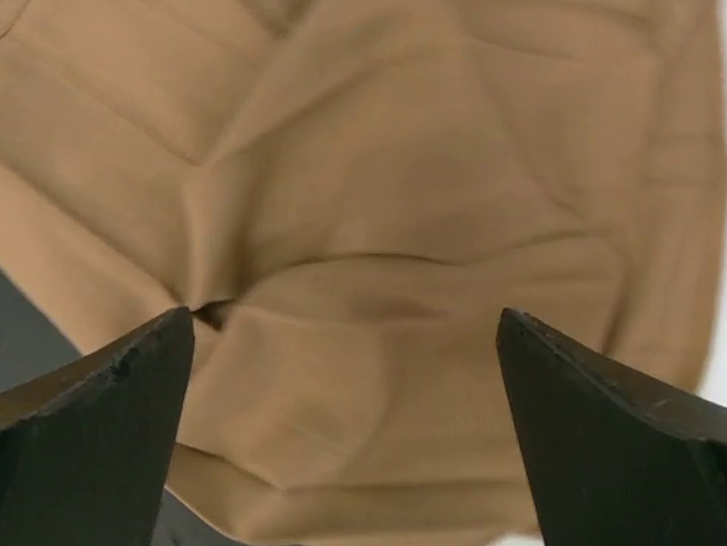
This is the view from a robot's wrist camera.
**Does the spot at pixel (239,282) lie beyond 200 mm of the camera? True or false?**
true

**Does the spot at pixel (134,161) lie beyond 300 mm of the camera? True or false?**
false

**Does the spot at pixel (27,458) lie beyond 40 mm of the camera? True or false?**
true

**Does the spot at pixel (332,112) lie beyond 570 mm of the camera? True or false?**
false

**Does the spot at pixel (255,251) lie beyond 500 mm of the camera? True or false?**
false

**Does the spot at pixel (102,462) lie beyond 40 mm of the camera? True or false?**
true

